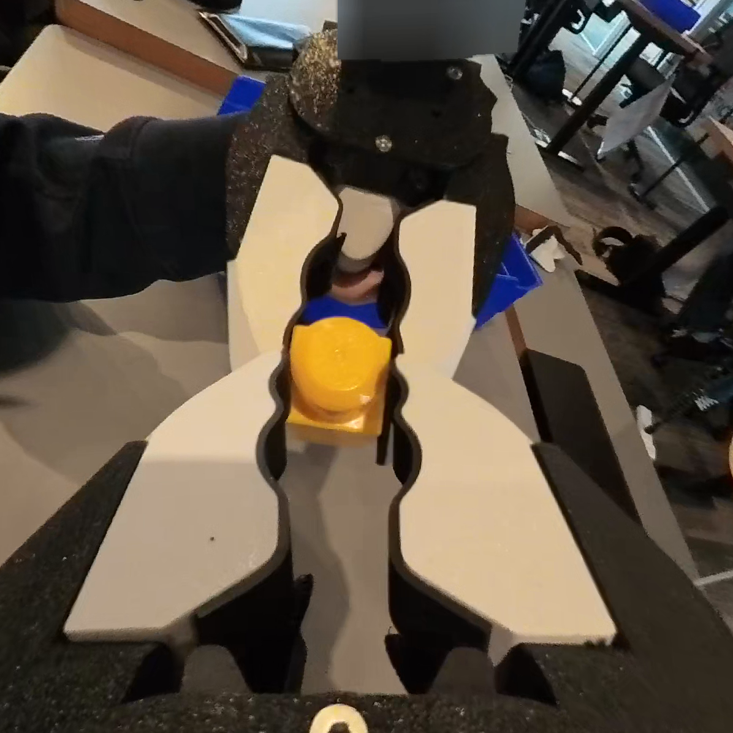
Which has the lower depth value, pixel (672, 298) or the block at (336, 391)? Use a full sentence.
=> Pixel (672, 298) and the block at (336, 391) differ in depth, and the closer of them is the block at (336, 391).
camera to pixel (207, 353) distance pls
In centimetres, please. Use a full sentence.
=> Measured from the camera, pixel (207, 353) is 39 centimetres away.
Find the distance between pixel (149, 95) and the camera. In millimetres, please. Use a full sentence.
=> The depth of pixel (149, 95) is 555 millimetres.
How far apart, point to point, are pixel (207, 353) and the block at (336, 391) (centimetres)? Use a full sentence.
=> Between pixel (207, 353) and the block at (336, 391), the distance is 29 centimetres.
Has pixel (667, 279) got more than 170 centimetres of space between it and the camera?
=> yep
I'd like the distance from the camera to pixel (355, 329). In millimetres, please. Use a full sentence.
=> The depth of pixel (355, 329) is 134 millimetres.
